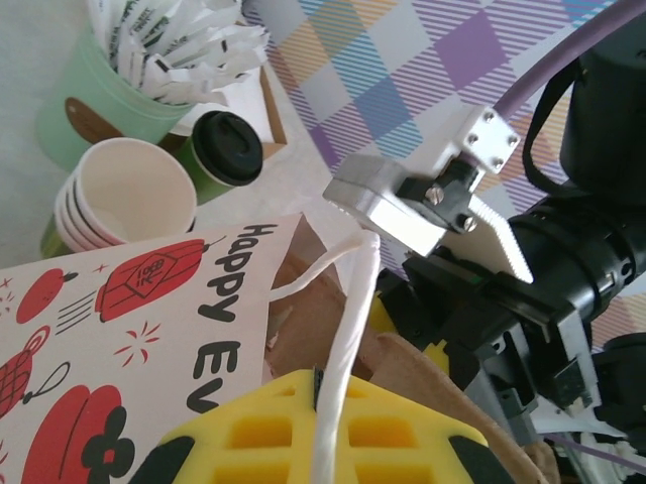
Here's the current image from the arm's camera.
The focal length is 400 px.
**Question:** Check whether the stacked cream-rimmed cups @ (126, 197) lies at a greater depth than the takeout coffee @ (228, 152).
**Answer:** nope

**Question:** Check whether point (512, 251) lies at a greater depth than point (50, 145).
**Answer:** nope

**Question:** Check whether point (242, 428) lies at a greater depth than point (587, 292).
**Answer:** nope

